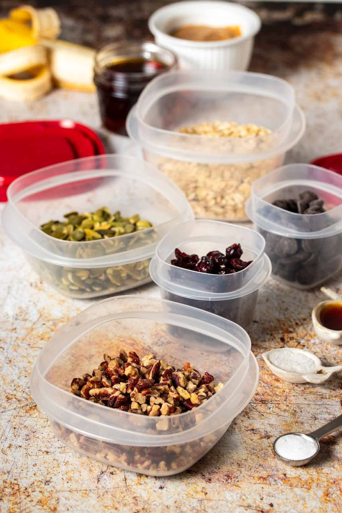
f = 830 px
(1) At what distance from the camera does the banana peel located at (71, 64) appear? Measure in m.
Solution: about 0.869 m
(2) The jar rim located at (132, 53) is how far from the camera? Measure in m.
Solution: about 0.829 m
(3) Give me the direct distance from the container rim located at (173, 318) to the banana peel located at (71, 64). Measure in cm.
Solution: about 40.1 cm
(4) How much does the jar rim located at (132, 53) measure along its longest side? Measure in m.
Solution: about 0.079 m
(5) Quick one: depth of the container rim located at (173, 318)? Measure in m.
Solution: about 0.568 m
